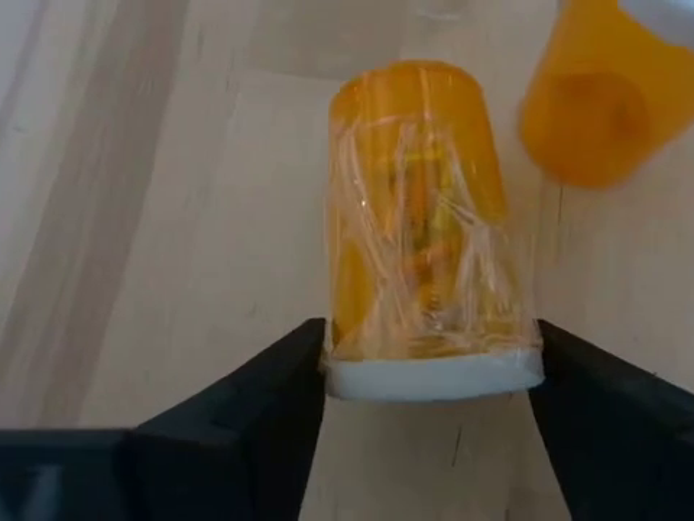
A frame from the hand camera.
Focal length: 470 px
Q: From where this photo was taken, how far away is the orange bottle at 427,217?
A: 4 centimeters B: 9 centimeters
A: B: 9 centimeters
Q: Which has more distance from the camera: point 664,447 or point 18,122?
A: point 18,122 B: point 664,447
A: A: point 18,122
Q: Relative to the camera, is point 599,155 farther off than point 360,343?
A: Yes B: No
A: A: Yes
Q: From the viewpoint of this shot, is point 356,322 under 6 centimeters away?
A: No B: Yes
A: A: No
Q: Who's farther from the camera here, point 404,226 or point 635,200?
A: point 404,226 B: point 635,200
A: B: point 635,200
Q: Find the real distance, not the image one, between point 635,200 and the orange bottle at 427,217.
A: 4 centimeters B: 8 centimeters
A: B: 8 centimeters
